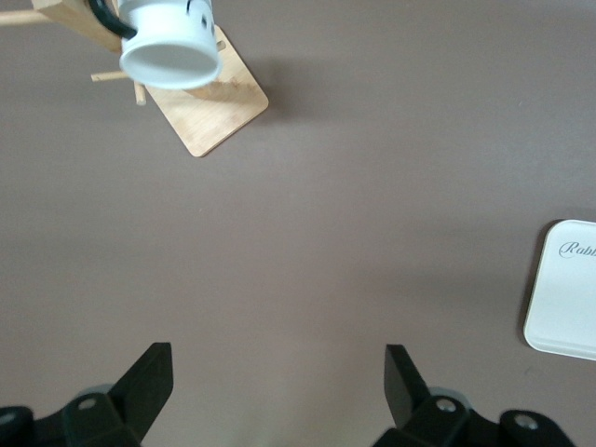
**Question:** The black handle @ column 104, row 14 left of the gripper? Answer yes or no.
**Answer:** yes

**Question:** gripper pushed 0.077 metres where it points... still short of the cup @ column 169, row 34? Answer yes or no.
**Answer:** yes

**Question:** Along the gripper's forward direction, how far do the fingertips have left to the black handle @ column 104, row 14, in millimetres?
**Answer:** 158 millimetres forward.

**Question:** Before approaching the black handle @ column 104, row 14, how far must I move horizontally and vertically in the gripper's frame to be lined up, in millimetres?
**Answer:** Move 155 millimetres left and 229 millimetres up.

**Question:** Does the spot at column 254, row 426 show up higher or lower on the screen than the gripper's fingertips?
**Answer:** The spot at column 254, row 426 is lower in the image.

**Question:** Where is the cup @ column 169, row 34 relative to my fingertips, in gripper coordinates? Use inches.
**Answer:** Move the gripper 4.1 inches left, 8.5 inches up and 6.5 inches forward.

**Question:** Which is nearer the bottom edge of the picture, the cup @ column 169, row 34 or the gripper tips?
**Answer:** The gripper tips are nearer the bottom of the picture than the cup @ column 169, row 34.

